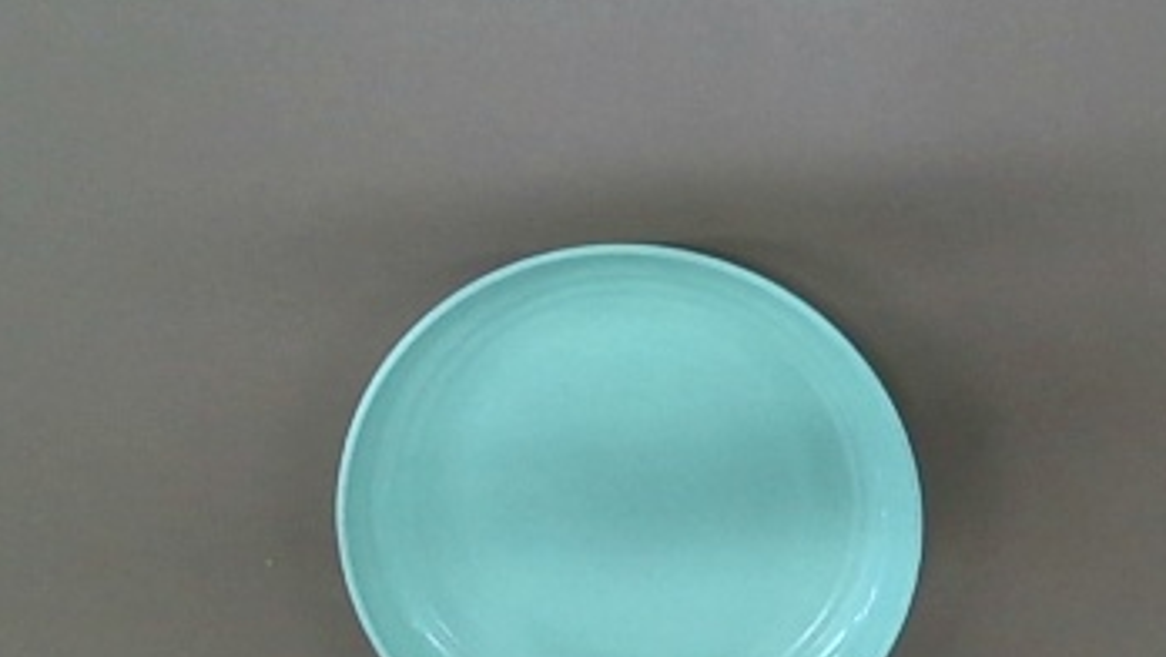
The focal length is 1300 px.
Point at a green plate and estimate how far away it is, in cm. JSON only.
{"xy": [631, 507], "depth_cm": 45.8}
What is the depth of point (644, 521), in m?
0.460
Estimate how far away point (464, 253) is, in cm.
44.1
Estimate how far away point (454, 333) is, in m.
0.433
